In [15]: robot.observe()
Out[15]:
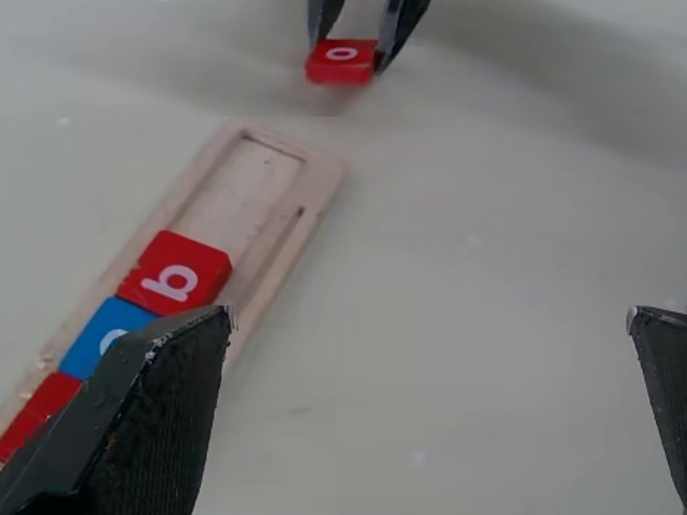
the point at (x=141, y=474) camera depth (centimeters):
6.8
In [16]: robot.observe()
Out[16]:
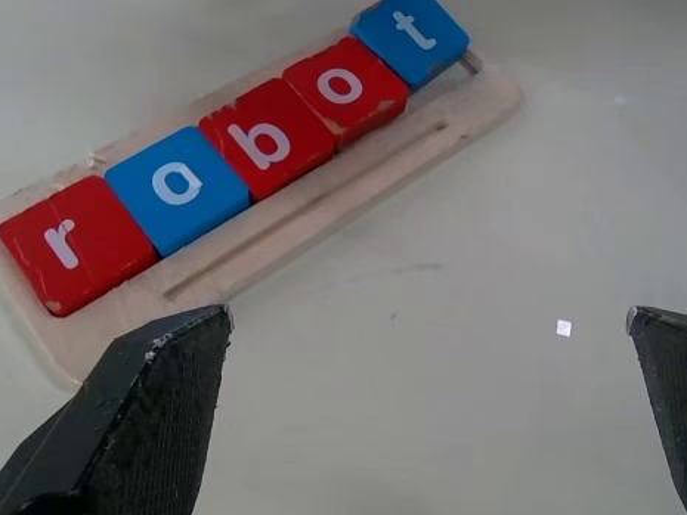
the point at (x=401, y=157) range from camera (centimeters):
18.4
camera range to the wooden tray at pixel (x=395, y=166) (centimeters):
18.3
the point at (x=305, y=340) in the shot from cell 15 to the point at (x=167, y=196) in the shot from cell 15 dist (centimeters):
7.8
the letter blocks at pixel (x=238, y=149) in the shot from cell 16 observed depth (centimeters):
17.1
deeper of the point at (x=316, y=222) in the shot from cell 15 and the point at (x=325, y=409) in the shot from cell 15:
point at (x=316, y=222) in the shot from cell 15
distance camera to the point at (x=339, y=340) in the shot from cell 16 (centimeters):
15.9
